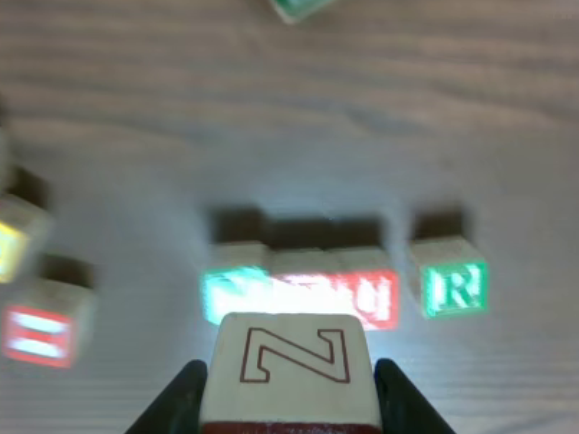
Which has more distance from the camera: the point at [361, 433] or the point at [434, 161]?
The point at [434, 161]
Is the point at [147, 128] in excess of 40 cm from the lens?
Nope
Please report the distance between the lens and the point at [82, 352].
26.4 cm
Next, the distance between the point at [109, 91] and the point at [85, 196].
5.5 cm
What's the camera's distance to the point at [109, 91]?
22.0 cm
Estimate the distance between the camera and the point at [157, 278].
25.0 cm
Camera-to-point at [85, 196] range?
23.5 cm
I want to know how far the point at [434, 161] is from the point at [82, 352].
22.0 cm
